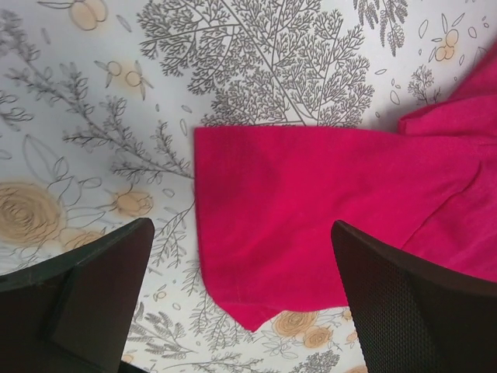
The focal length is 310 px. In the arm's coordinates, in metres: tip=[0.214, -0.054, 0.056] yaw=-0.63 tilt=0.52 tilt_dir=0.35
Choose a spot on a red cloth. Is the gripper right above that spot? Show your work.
Red cloth: pixel (416, 188)
Where the gripper would land: (221, 194)
Gap right in the picture ≈ 0.129 m
Gap up in the picture ≈ -0.006 m
Picture right, in the arm's axes = (cos(yaw), sin(yaw)) = (cos(-0.63), sin(-0.63)) = (0.808, -0.589)
Picture up, in the arm's axes = (-sin(yaw), cos(yaw)) = (0.589, 0.808)
Move = gap right * picture right + gap up * picture up = 0.129 * (0.808, -0.589) + (-0.006) * (0.589, 0.808) = (0.101, -0.081) m
New position = tip + move = (0.214, -0.054) + (0.101, -0.081) = (0.315, -0.135) m
Distance to move = sqrt(0.101^2 + (-0.081)^2) = 0.129 m
Lined up (within 0.02 m)? 0.129 >= 0.02, so no
